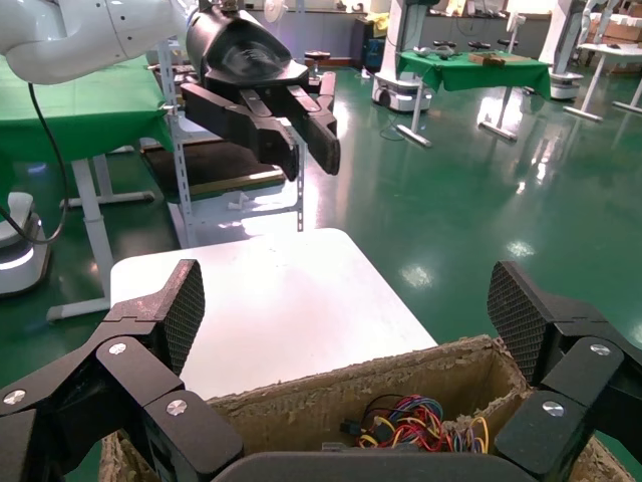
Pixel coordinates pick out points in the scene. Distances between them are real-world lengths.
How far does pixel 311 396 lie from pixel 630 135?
4.178 m

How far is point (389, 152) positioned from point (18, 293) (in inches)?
93.00

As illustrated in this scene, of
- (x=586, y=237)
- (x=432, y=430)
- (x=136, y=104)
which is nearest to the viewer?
(x=432, y=430)

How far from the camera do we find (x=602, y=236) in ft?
7.425

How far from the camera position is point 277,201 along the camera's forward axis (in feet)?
6.145

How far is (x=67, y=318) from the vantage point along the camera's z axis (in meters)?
1.597

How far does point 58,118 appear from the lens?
4.050 ft

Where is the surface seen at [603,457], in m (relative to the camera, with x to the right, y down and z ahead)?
(0.239, 0.183, 0.368)

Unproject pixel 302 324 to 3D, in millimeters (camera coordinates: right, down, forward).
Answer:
(-35, 155, 810)

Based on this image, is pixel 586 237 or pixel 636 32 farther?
pixel 636 32

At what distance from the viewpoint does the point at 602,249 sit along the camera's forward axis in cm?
215.7

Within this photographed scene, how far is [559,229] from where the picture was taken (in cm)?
230.0

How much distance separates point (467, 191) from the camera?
8.643ft

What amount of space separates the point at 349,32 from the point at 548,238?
3.328 m

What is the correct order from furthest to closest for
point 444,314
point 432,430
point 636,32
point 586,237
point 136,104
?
point 636,32 → point 586,237 → point 444,314 → point 136,104 → point 432,430

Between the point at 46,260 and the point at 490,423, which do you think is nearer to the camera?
the point at 490,423

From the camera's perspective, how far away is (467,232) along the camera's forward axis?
2237 mm

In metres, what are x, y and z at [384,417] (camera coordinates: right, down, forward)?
(0.060, 0.166, 0.410)

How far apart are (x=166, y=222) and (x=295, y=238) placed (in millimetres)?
1369

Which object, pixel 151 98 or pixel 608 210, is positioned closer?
pixel 151 98

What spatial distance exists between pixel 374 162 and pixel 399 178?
295mm

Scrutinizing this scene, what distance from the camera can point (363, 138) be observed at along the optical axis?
3362mm

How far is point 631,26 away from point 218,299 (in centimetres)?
503.1
